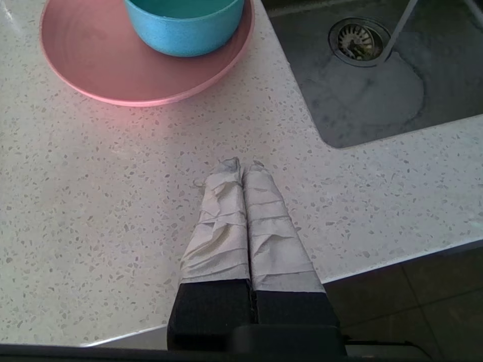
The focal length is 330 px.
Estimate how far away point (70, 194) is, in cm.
27.7
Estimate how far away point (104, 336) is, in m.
0.239
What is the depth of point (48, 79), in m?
0.317
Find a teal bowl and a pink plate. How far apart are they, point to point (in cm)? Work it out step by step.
Teal bowl: pixel (184, 28), depth ≈ 26.6 cm
Pink plate: pixel (101, 59), depth ≈ 31.2 cm
Difference in the image plane ≈ 8.4 cm
Depth difference = 31.2 − 26.6 = 4.6 cm
Distance = √(difference in the image plane² + depth difference²) = √(8.4² + 4.6²) = 9.6 cm
